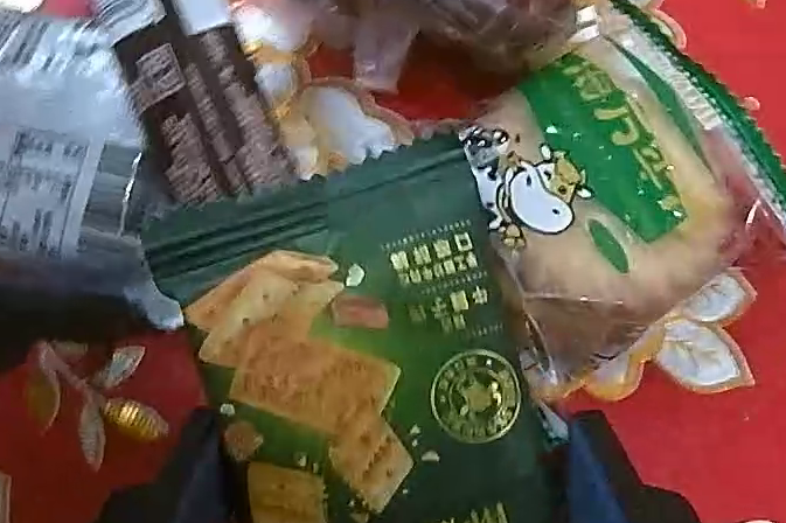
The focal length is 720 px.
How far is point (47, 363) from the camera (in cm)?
13.0
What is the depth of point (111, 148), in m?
0.123
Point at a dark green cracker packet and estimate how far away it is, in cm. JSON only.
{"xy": [347, 321], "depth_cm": 10.6}
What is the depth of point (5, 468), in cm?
12.3
